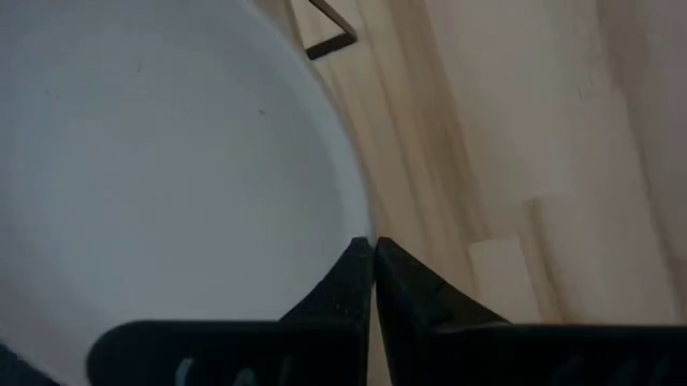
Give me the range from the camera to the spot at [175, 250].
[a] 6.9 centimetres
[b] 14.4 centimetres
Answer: b
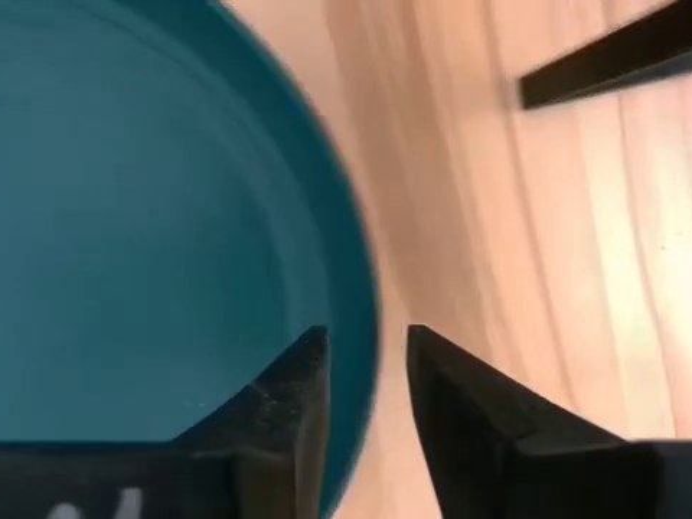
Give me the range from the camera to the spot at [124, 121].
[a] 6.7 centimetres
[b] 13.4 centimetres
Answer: b
